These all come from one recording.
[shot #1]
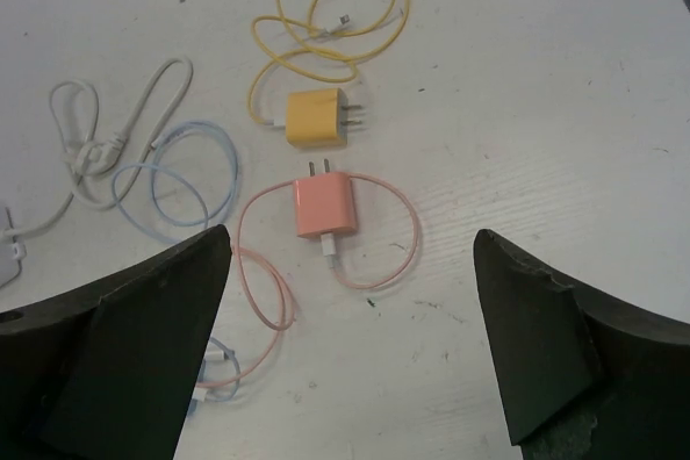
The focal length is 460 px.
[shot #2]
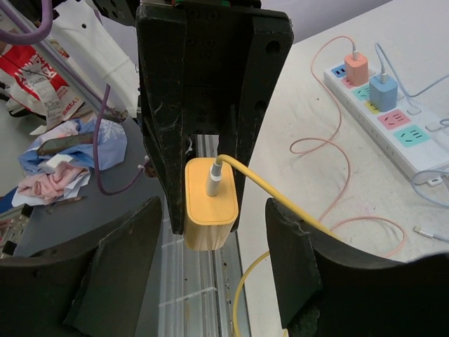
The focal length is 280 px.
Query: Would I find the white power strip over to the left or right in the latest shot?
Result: Right
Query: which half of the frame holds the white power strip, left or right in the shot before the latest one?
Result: Left
